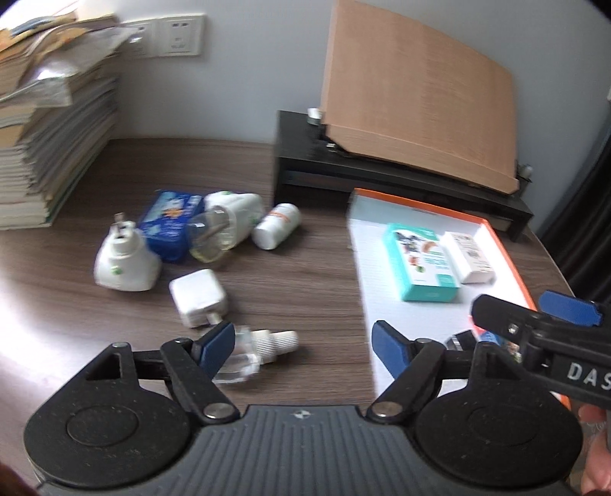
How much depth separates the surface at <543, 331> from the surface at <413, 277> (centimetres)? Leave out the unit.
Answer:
20.9
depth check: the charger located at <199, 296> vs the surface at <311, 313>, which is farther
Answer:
surface at <311, 313>
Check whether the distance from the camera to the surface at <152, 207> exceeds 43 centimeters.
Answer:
no
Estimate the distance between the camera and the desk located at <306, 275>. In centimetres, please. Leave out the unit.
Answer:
30.6
